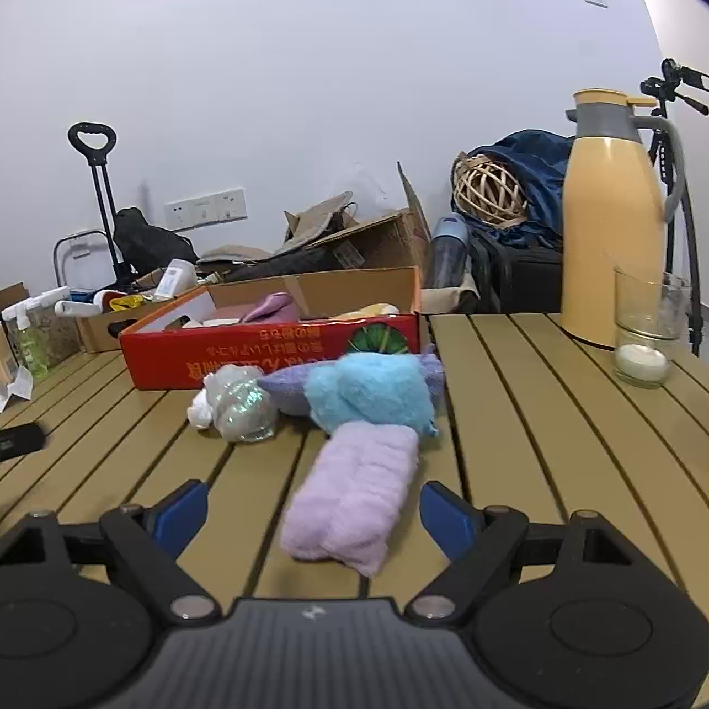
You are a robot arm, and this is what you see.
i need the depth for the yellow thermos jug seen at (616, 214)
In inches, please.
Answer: It's roughly 12.7 inches from the lens.
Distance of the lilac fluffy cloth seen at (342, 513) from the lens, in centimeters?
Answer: Somewhere near 19.6 centimeters.
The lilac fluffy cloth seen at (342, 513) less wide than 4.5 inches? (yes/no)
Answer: Yes
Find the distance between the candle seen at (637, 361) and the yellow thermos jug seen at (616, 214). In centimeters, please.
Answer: About 16.3 centimeters, straight-line.
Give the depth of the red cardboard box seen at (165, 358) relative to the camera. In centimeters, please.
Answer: It's roughly 42.2 centimeters from the lens.
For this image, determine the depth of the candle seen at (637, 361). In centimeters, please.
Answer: Maybe 30.4 centimeters.
